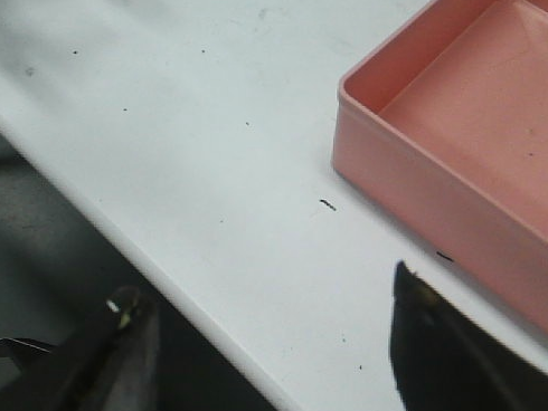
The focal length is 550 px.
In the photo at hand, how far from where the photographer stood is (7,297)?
1155 mm

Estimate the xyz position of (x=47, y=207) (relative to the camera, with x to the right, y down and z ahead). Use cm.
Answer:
(-51.5, 0.3, 124.8)

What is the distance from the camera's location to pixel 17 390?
0.08 metres

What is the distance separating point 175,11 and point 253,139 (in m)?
0.17

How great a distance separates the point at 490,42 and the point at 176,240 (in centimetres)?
35.5

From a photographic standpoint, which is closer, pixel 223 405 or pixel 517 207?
pixel 517 207

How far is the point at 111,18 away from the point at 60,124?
127mm

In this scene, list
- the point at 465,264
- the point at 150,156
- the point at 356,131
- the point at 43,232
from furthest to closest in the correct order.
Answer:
the point at 43,232
the point at 150,156
the point at 465,264
the point at 356,131

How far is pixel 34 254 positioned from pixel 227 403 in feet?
1.72

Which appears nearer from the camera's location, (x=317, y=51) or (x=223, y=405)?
(x=317, y=51)

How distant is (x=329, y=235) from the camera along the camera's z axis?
0.43 metres

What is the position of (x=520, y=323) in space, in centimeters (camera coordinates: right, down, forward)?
(17.9, 8.5, 41.4)

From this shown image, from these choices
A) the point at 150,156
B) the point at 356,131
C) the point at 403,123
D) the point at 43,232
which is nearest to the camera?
the point at 356,131

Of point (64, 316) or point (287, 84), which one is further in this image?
point (64, 316)

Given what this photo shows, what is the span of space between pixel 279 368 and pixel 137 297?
29.9 cm

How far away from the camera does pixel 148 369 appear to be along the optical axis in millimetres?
109

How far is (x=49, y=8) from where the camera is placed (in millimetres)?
516

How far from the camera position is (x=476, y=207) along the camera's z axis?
0.35m

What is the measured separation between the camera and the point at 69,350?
0.286 ft

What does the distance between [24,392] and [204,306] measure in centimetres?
32.9

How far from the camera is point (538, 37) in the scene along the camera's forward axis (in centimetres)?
53.8

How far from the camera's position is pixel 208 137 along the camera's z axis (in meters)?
0.47

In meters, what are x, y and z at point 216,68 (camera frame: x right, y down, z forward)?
(-0.053, -0.127, 0.501)
